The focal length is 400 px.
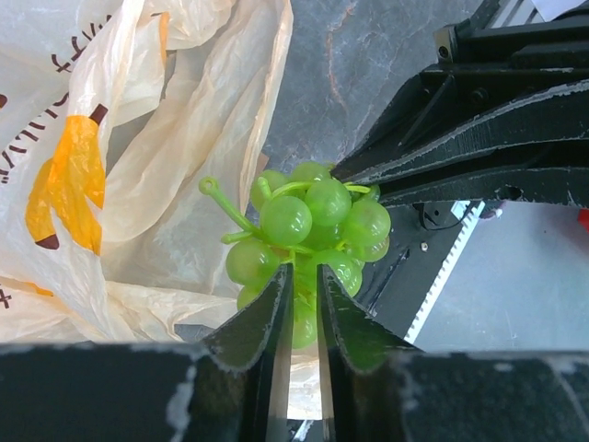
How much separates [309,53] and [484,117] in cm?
27.3

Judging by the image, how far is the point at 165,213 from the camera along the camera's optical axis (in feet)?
0.875

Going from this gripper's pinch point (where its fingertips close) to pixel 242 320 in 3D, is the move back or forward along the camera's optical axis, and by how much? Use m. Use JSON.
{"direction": "back", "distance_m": 0.058}

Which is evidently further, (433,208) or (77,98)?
(433,208)

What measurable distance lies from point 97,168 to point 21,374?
0.470ft

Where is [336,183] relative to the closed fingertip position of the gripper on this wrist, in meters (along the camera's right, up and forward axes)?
(0.013, 0.034, 0.015)

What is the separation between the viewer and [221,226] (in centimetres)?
27.6

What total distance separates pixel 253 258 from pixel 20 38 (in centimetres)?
14.1

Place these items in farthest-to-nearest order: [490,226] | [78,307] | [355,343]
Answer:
[490,226]
[78,307]
[355,343]

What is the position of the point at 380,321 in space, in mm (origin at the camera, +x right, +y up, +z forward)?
(85, -100, 391)

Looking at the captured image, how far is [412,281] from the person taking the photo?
0.415 m

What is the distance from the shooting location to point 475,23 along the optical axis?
516 millimetres

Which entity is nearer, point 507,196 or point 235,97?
point 507,196

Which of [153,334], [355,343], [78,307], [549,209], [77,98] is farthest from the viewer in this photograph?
[549,209]

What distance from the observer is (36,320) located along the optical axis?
7.92 inches

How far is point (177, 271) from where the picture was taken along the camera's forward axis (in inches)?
10.73

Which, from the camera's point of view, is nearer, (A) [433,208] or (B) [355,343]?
(B) [355,343]

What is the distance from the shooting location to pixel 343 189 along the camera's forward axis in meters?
0.165

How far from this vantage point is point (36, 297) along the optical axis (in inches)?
7.89

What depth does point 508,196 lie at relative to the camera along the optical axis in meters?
0.169

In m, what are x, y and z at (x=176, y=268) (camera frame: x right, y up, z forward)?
(-0.080, -0.032, 0.272)

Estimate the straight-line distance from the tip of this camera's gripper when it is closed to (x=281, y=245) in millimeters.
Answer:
16

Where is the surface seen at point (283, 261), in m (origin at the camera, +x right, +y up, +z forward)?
(-0.004, -0.016, 0.161)

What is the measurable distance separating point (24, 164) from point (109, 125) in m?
0.036

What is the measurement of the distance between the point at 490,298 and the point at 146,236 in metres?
0.399

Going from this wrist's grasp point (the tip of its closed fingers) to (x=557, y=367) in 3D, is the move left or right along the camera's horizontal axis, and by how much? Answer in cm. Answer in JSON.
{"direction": "right", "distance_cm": 1.7}

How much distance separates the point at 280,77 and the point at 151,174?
103 millimetres
